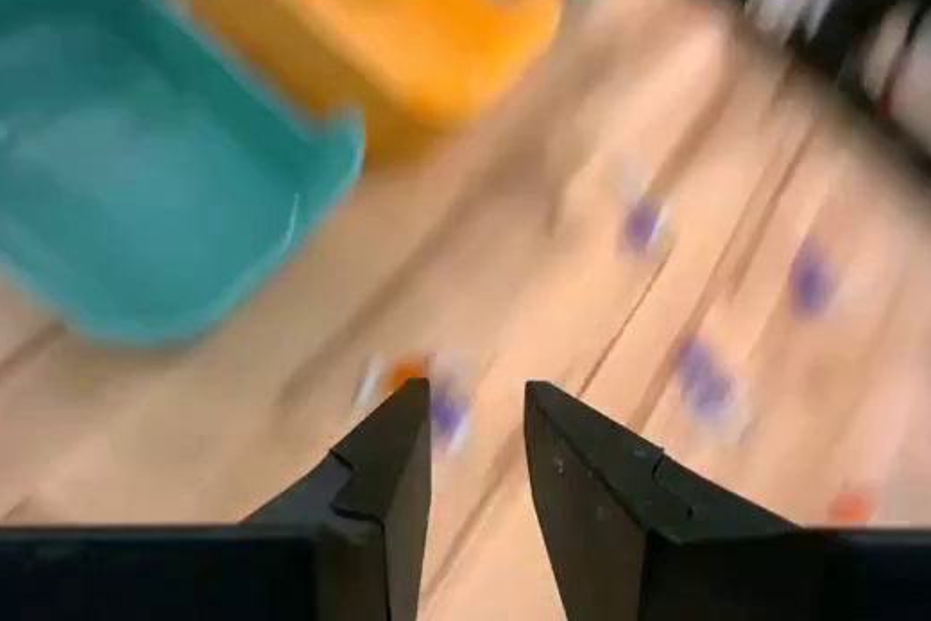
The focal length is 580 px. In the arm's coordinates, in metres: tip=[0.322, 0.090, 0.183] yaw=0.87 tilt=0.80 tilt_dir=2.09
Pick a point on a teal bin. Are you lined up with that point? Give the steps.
Teal bin: at (86, 138)
Where the gripper would land if it went straight down: (317, 488)
Gap right in the picture ≈ -0.130 m
Gap up in the picture ≈ 0.165 m
Picture right, in the arm's axes = (cos(yaw), sin(yaw)) = (cos(0.87), sin(0.87)) = (0.645, 0.764)
Picture up, in the arm's axes = (-sin(yaw), cos(yaw)) = (-0.764, 0.645)
Move = gap right · picture right + gap up · picture up = -0.130 · (0.645, 0.764) + 0.165 · (-0.764, 0.645) = (-0.210, 0.007) m
Target = tip + move = (0.322, 0.090) + (-0.210, 0.007) = (0.112, 0.097) m
Distance to move = √((-0.210)² + 0.007²) = 0.210 m
Lined up (within 0.02 m)? 0.210 ≥ 0.02, so no
